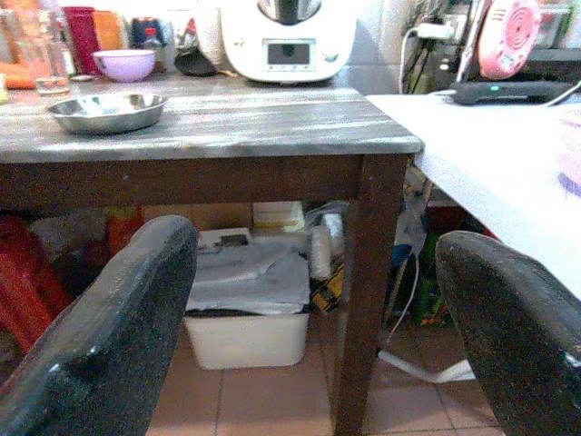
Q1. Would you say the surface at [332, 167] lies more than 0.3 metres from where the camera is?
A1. yes

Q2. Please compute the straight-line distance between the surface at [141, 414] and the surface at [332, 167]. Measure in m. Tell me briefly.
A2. Just about 0.439 metres.

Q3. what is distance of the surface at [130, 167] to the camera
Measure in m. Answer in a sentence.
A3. Its depth is about 0.479 metres.

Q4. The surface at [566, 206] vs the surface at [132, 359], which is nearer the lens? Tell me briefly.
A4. The surface at [132, 359], it seems.

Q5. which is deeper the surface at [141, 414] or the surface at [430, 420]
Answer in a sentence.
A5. The surface at [430, 420] lies farther out.

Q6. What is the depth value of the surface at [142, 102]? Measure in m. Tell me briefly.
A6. 0.560 metres or so.

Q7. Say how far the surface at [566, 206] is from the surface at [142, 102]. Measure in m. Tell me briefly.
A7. Somewhere around 0.550 metres.

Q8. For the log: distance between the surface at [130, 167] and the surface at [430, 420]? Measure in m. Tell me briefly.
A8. Just about 0.870 metres.

